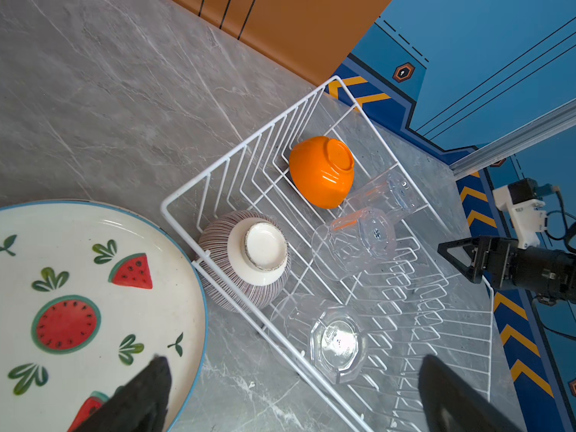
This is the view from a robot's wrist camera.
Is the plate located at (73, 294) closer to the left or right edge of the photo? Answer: left
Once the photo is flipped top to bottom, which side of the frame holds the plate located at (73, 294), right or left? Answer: left
